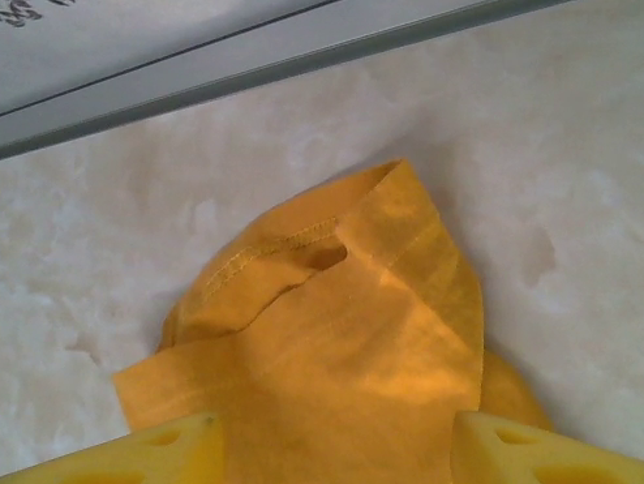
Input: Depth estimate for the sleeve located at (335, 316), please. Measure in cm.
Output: 19.0 centimeters.
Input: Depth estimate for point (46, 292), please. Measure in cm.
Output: 28.7 centimeters.
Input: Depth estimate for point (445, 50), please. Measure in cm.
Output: 18.7 centimeters.
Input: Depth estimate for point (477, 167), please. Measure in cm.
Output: 18.0 centimeters.
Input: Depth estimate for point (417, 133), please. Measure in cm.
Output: 19.1 centimeters.
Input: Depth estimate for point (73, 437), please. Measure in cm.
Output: 26.9 centimeters.
